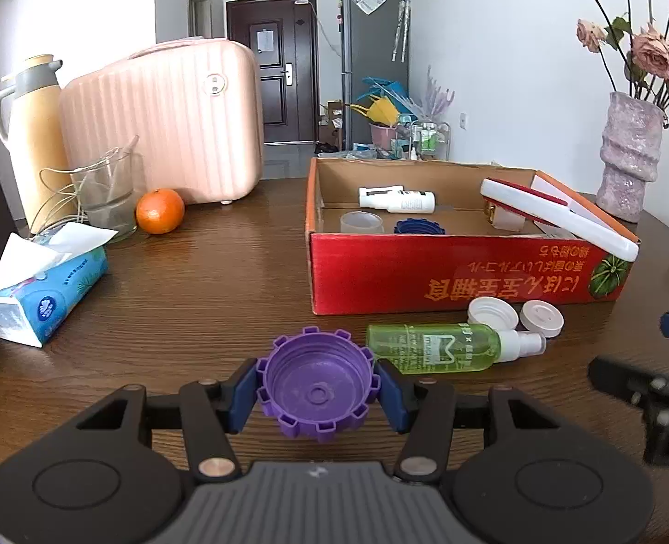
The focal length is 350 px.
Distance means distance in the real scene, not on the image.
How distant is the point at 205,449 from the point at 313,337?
0.305 ft

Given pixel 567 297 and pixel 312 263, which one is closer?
pixel 312 263

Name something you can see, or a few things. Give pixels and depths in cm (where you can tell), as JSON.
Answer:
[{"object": "white tube", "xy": [397, 199], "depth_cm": 43.0}, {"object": "red cardboard box", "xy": [460, 274], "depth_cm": 25.0}, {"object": "white-and-red case", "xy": [557, 214], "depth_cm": 26.8}, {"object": "green spray bottle", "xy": [432, 348], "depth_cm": 20.1}, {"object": "clear cup", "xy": [361, 222]}, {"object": "wooden table", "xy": [210, 270], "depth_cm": 33.0}]

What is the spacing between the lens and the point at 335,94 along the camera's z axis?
4.185 metres

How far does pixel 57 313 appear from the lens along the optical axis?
0.783ft

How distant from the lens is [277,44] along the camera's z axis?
3.769 metres

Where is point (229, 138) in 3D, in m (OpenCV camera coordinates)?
(-0.137, -0.177, 0.417)

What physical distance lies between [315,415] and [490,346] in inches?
5.09

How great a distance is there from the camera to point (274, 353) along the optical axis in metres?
0.146

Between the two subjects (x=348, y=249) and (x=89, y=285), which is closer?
(x=348, y=249)

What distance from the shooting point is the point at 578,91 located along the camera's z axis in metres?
0.785

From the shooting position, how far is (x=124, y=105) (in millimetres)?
363

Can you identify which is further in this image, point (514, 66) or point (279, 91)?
point (279, 91)

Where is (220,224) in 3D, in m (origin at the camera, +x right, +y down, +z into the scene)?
(-0.144, -0.061, 0.422)

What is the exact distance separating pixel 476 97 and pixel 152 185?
166.5 centimetres

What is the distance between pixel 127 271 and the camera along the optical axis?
12.91 inches

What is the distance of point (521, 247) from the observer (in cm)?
23.8

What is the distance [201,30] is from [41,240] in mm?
4022
